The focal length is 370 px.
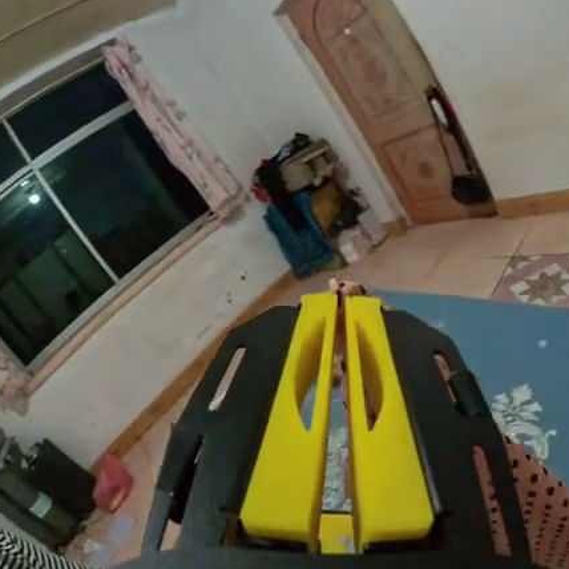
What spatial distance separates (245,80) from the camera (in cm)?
432.5

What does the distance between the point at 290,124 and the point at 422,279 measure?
252.0 centimetres

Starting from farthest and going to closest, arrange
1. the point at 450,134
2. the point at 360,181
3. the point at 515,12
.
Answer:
the point at 360,181 > the point at 450,134 > the point at 515,12

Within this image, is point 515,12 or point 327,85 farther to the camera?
point 327,85

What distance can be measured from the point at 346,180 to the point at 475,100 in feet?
6.07

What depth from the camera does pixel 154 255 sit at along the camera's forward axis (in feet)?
14.95

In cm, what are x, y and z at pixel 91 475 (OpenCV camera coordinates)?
(-209.8, 194.4, 338.2)

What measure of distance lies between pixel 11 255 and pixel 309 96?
3.98m

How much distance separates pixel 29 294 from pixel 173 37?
369.6 cm

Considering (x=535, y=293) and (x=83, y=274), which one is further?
(x=83, y=274)

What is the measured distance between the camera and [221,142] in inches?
179.70

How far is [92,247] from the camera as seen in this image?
436.1 centimetres

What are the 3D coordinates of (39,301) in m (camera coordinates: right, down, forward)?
(-3.033, 0.162, 4.115)

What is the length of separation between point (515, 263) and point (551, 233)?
1.454ft

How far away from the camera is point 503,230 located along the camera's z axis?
2.92 meters

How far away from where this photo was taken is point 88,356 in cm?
386.5

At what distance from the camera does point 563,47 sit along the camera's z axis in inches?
70.29

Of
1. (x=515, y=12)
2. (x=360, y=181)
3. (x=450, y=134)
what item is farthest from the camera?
(x=360, y=181)

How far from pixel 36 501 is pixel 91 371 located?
151.6cm

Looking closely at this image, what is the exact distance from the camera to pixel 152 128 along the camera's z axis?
427.9 cm

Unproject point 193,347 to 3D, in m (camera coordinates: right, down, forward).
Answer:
(-1.099, 0.740, 4.385)

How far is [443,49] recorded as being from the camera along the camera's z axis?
248.2 cm
